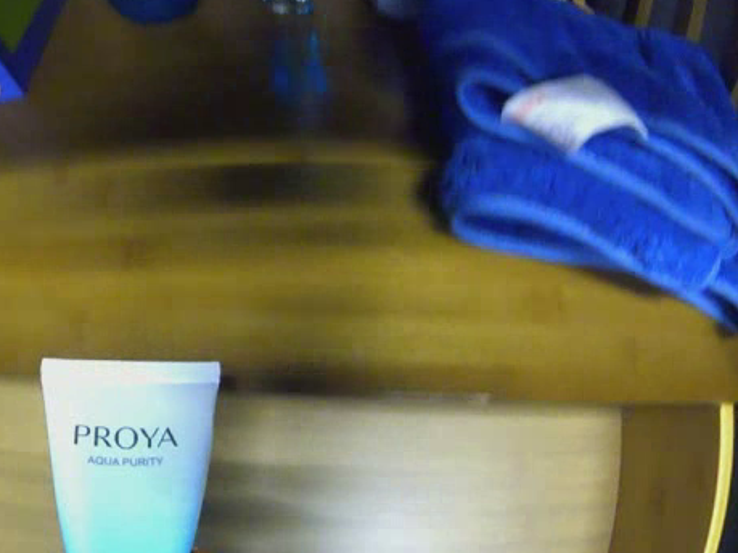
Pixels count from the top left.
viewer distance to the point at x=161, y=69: 266 mm
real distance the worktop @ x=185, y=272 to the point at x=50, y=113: 148 mm
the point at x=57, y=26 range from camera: 284 mm
